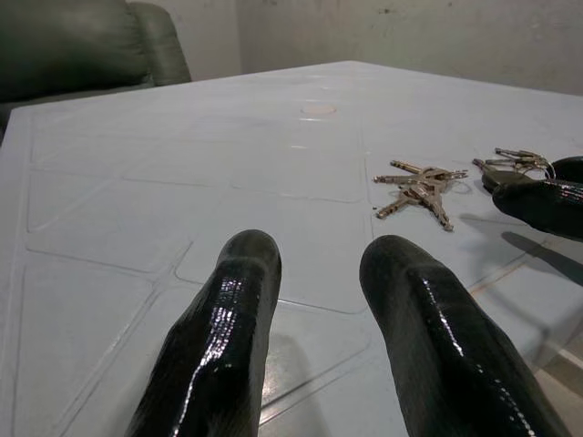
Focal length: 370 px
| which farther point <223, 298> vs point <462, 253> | Point <462, 253>. |
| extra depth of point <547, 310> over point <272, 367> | 24 millimetres. |
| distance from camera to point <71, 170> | 363 millimetres. |
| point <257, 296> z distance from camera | 70 millimetres. |
